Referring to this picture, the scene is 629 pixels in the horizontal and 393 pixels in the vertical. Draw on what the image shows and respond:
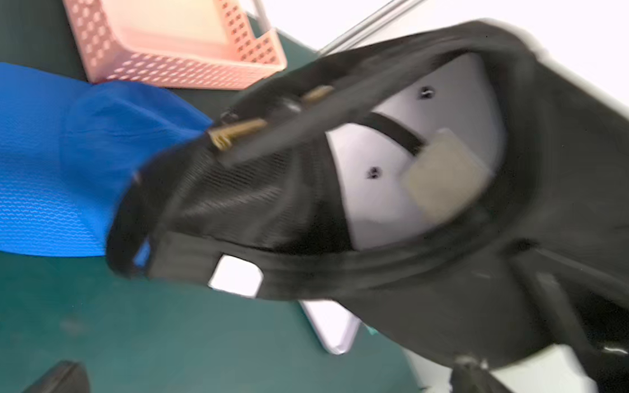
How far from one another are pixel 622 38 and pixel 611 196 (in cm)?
64.4

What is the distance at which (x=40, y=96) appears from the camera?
0.967 feet

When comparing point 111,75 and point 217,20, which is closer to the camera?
point 111,75

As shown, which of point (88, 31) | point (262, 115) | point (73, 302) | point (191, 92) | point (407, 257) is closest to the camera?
point (262, 115)

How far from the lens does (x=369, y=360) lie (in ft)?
2.179

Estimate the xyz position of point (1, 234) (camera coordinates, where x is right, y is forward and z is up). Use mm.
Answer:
(-238, 260, -27)

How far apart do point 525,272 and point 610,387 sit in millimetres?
71

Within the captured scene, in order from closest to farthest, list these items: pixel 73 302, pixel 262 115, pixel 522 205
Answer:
pixel 262 115 → pixel 522 205 → pixel 73 302

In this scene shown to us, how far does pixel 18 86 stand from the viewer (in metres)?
0.285

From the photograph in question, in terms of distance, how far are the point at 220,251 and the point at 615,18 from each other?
766mm

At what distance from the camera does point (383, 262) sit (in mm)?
237

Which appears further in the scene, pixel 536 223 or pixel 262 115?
pixel 536 223

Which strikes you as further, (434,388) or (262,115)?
(434,388)

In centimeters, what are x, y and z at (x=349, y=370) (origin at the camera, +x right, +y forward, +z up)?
(4.9, 60.7, -24.9)

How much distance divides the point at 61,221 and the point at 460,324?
298 millimetres

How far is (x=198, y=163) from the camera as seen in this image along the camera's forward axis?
0.499ft

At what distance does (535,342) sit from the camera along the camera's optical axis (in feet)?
0.762

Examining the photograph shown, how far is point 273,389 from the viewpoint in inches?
18.42

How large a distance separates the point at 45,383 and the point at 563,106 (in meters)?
0.201

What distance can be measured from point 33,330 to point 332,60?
0.981 feet

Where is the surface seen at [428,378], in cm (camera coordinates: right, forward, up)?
(21.9, 81.0, -33.7)

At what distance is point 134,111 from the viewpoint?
323 millimetres

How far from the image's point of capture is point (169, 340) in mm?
371
